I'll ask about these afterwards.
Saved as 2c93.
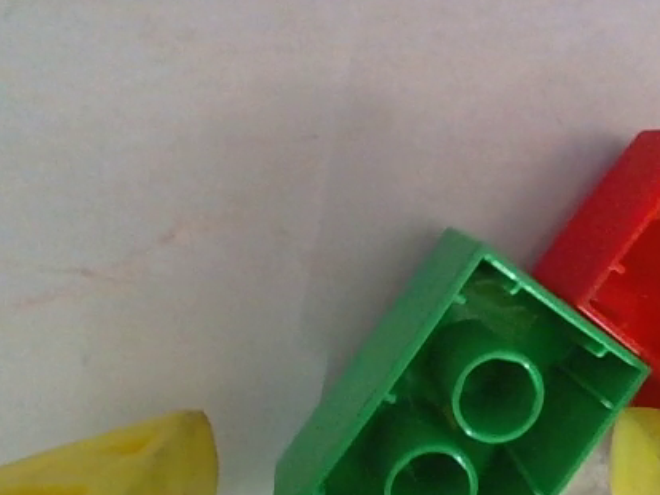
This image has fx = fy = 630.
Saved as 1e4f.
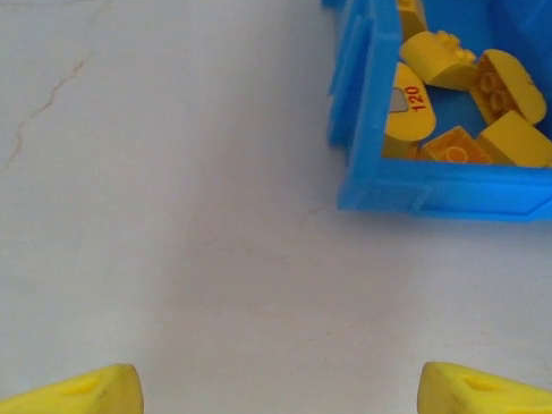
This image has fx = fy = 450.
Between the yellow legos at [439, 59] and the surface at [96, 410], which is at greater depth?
The yellow legos at [439, 59]
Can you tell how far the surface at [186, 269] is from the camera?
24.7 cm
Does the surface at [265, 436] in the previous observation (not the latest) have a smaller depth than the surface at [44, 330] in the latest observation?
Yes
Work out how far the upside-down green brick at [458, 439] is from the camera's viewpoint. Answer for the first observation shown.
9.4 cm
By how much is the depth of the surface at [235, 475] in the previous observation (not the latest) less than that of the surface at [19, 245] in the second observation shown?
13.6 cm
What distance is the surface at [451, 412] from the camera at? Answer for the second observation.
7.7 cm
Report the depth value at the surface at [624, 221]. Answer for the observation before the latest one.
8.7 cm
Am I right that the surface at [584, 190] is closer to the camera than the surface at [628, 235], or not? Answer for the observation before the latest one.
No
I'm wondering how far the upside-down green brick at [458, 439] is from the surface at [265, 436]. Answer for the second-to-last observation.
3.3 cm
